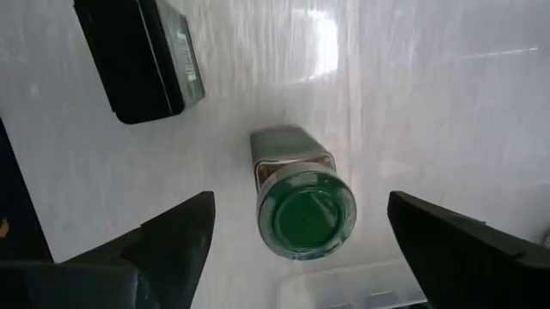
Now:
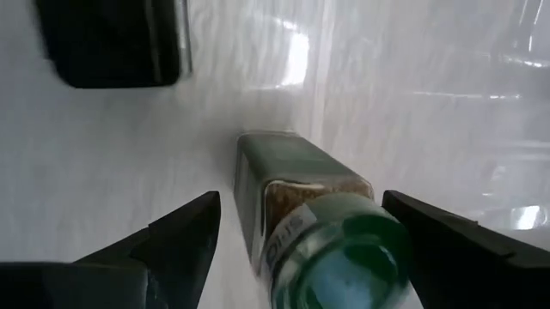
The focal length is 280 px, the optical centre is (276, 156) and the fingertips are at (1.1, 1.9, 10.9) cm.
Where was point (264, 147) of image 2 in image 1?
[259, 139]
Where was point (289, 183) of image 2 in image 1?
[271, 162]
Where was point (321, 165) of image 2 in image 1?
[297, 146]
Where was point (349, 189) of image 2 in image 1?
[311, 160]
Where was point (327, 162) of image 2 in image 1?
[303, 144]
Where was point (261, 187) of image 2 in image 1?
[254, 167]
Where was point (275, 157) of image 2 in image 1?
[265, 146]
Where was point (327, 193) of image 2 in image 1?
[291, 164]
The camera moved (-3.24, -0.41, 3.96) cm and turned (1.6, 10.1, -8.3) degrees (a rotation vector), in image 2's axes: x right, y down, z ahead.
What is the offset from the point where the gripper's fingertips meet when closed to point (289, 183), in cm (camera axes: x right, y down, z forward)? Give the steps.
Match in image 1: (271, 162)
Lens distortion: small
With the camera's turn undone = (271, 162) rotated by (-1.6, -10.1, 8.3) degrees = (220, 166)
Shift in x = 220 − 289 = -69 px
Pixels from centre = 220 − 276 = -56 px
Depth = (focal length × move right − pixels from centre × move ahead) / shift = (280 × (-3.24) − (-56) × 3.96) / (-69) = (-907.2 − (-221.76)) / (-69) = -685.44 / (-69) = 9.9 cm
Right of the camera = (x − centre x) × depth / focal length = (289 − 276) × 9.9 / 280 = 0.5 cm
Down from the camera = (y − centre y) × depth / focal length = (183 − 156) × 9.9 / 280 = 1.0 cm
From the fingertips = (right, down, depth) − fingertips = (0.5, 1.0, 9.9) − (1.1, 1.9, 10.9) = (-0.6, -0.9, -1.0) cm
Between the fingers? maybe
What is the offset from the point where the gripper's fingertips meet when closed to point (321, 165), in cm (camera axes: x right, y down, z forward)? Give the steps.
Match in image 1: (297, 146)
Lens distortion: small
With the camera's turn undone = (297, 146) rotated by (-1.6, -10.1, 8.3) degrees = (248, 153)
Shift in x = 248 − 321 = -73 px
Pixels from centre = 248 − 276 = -28 px
Depth = (focal length × move right − pixels from centre × move ahead) / shift = (280 × (-3.24) − (-28) × 3.96) / (-73) = (-907.2 − (-110.88)) / (-73) = -796.32 / (-73) = 10.9 cm
Right of the camera = (x − centre x) × depth / focal length = (321 − 276) × 10.9 / 280 = 1.8 cm
Down from the camera = (y − centre y) × depth / focal length = (165 − 156) × 10.9 / 280 = 0.4 cm
From the fingertips = (right, down, depth) − fingertips = (1.8, 0.4, 10.9) − (1.1, 1.9, 10.9) = (0.7, -1.5, 0.0) cm
Between the fingers? maybe
